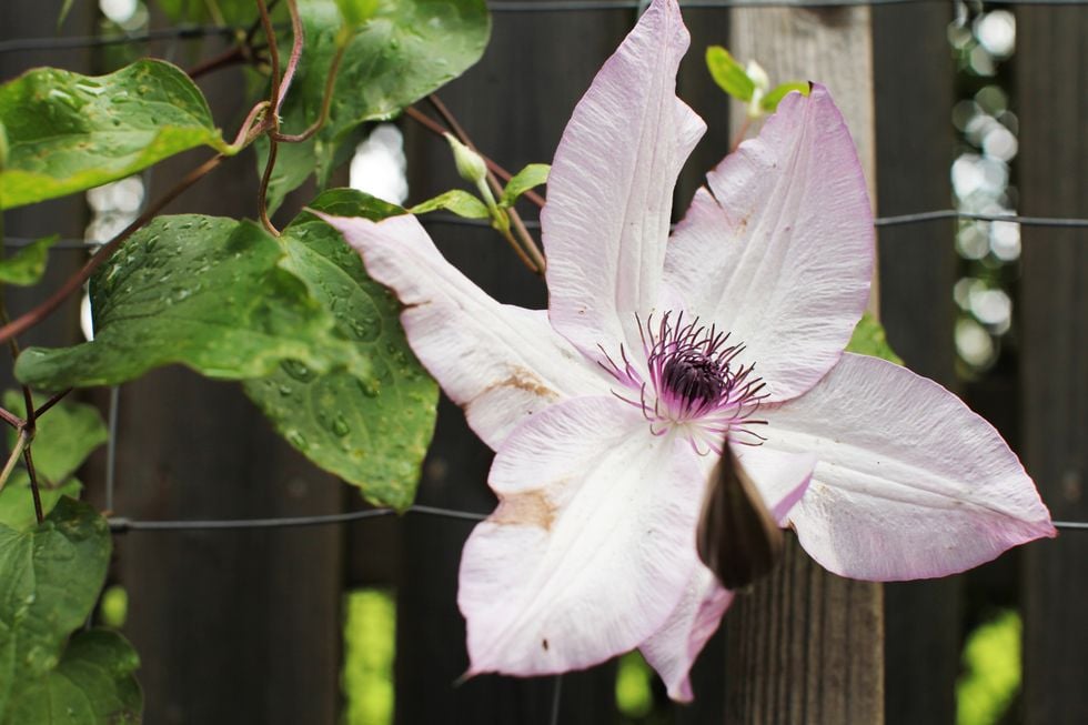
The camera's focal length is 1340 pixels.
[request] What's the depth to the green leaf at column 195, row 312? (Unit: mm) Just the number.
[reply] 248
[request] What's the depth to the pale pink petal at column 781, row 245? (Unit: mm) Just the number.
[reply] 284
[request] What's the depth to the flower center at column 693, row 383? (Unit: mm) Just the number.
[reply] 273
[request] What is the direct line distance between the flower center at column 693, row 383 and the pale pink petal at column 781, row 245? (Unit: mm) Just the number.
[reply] 36
